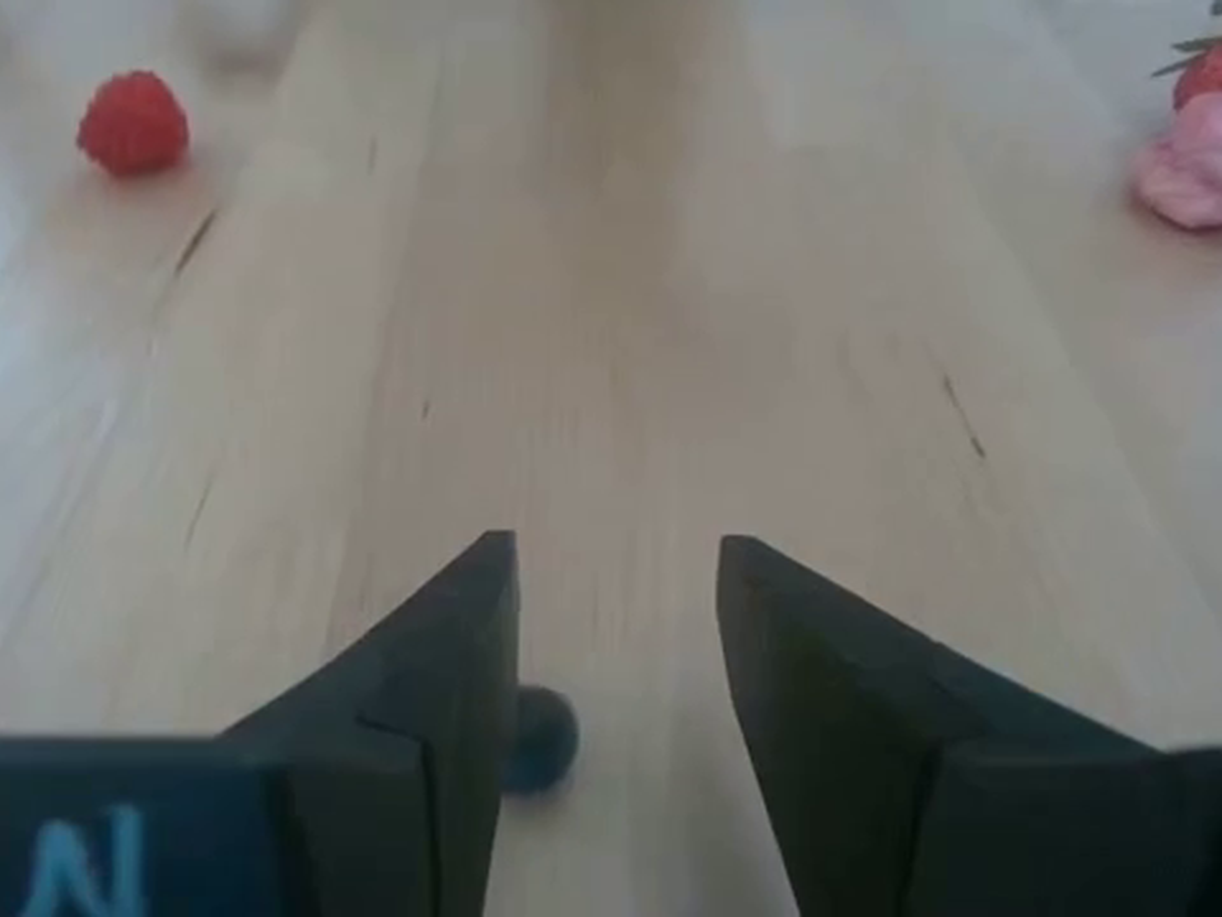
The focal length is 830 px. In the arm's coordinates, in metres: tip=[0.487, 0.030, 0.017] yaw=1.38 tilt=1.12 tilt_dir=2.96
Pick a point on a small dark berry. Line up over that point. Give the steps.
Small dark berry: at (540, 739)
Going straight down, the gripper lands at: (610, 680)
Gap right in the picture ≈ -0.011 m
Gap up in the picture ≈ -0.011 m
Picture right, in the arm's axes = (cos(yaw), sin(yaw)) = (cos(1.38), sin(1.38)) = (0.190, 0.982)
Picture up, in the arm's axes = (-sin(yaw), cos(yaw)) = (-0.982, 0.190)
Move = gap right × picture right + gap up × picture up = -0.011 × (0.190, 0.982) + (-0.011) × (-0.982, 0.190) = (0.009, -0.013) m
Target = tip + move = (0.487, 0.030) + (0.009, -0.013) = (0.496, 0.017) m
Length of the move = √(0.009² + (-0.013)²) = 0.016 m
Already lined up (within 0.02 m)? 0.016 < 0.02, so yes
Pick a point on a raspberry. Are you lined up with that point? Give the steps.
Raspberry: at (131, 120)
Going straight down, the gripper lands at: (610, 680)
Gap right in the picture ≈ -0.113 m
Gap up in the picture ≈ 0.144 m
Picture right, in the arm's axes = (cos(yaw), sin(yaw)) = (cos(1.38), sin(1.38)) = (0.190, 0.982)
Picture up, in the arm's axes = (-sin(yaw), cos(yaw)) = (-0.982, 0.190)
Move = gap right × picture right + gap up × picture up = -0.113 × (0.190, 0.982) + 0.144 × (-0.982, 0.190) = (-0.163, -0.084) m
Target = tip + move = (0.487, 0.030) + (-0.163, -0.084) = (0.324, -0.054) m
Length of the move = √((-0.163)² + (-0.084)²) = 0.183 m
Lined up (within 0.02 m)? 0.183 ≥ 0.02, so no
